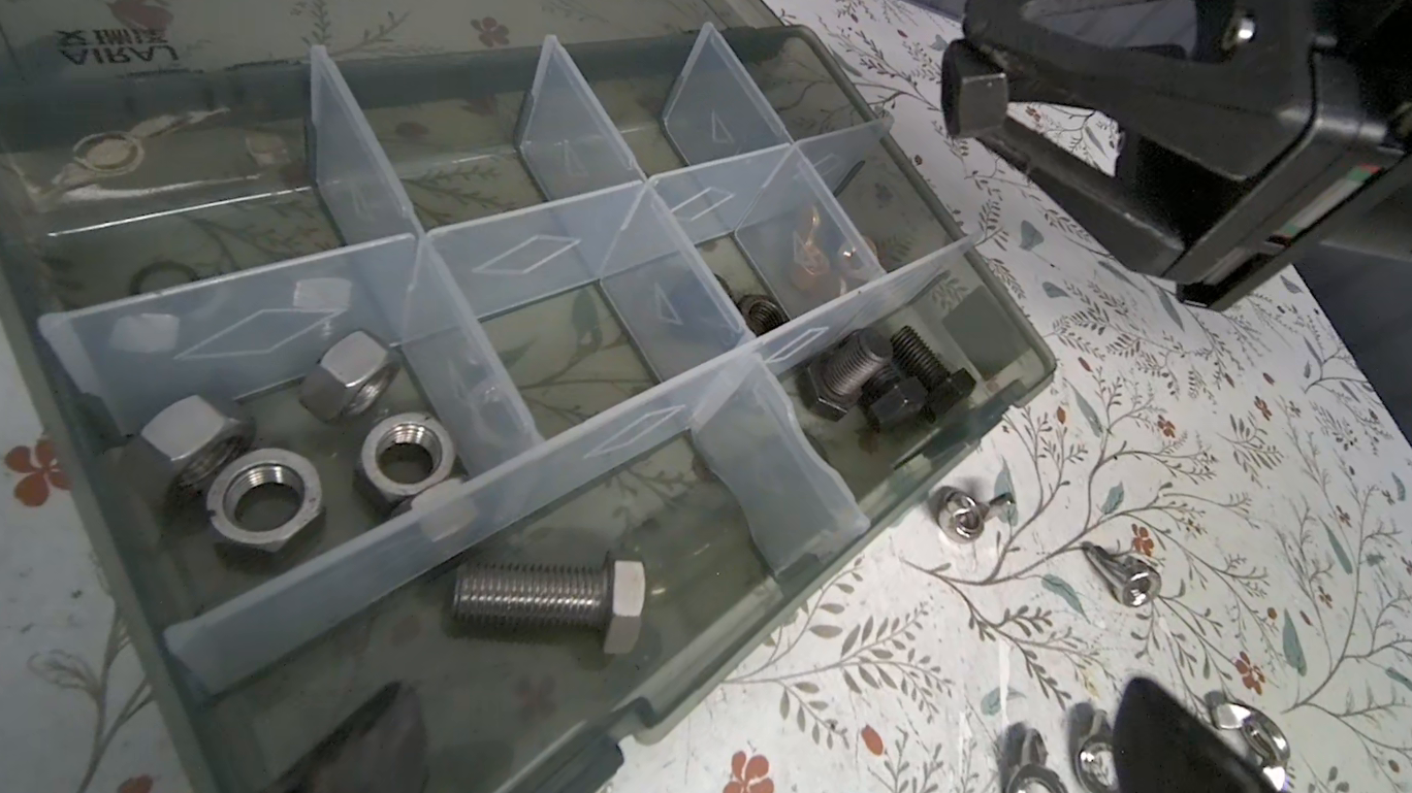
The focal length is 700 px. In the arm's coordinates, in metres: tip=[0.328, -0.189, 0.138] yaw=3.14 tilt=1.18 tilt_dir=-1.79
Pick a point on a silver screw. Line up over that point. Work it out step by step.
Silver screw: pixel (550, 600)
Going straight down, the gripper lands at: (601, 782)
Error right in the image ≈ -0.013 m
Error up in the image ≈ 0.041 m
Image right, in the arm's axes = (cos(yaw), sin(yaw)) = (cos(3.14), sin(3.14)) = (-1.000, 0.002)
Image up, in the arm's axes = (-sin(yaw), cos(yaw)) = (-0.002, -1.000)
Move = error right × image right + error up × image up = -0.013 × (-1.000, 0.002) + 0.041 × (-0.002, -1.000) = (0.013, -0.041) m
New position = tip + move = (0.328, -0.189) + (0.013, -0.041) = (0.341, -0.230) m
Distance to move = √(0.013² + (-0.041)²) = 0.043 m
Already lined up (within 0.02 m)? 0.043 ≥ 0.02, so no
